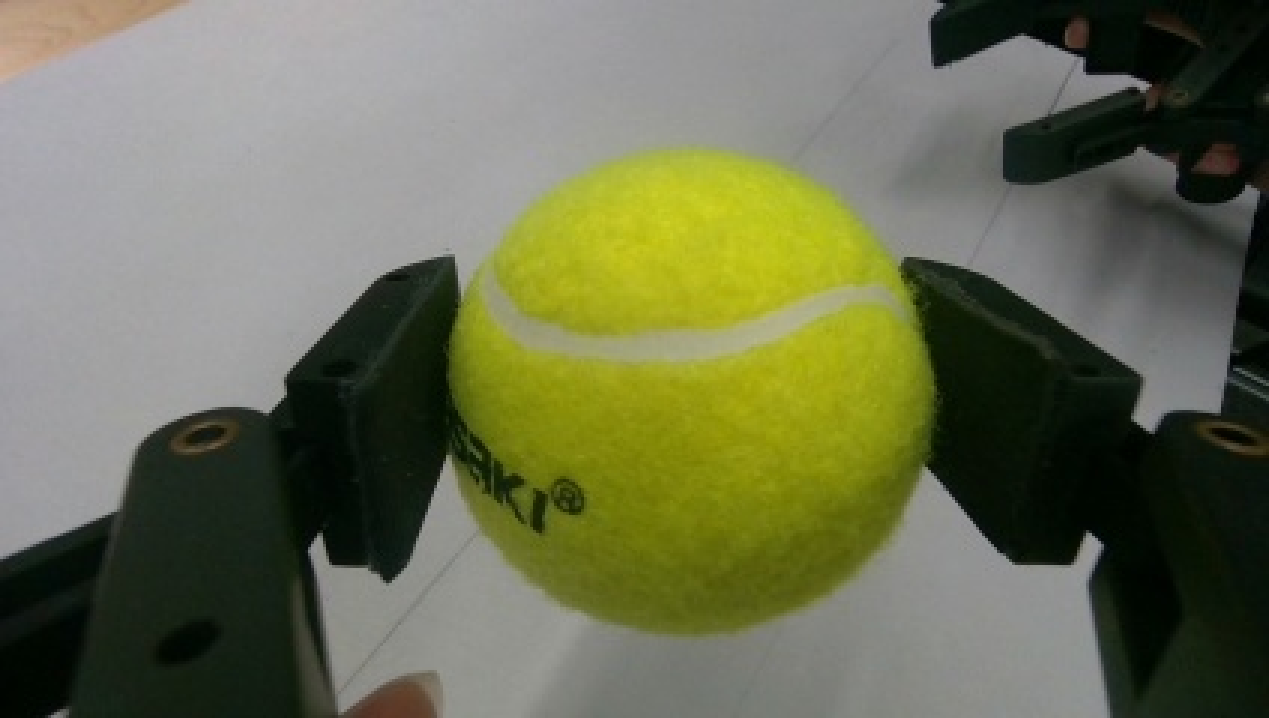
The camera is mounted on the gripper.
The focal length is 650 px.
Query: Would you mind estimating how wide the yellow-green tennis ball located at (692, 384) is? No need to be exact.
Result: About 7 cm
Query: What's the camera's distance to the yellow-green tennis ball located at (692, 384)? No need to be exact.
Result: About 8 cm
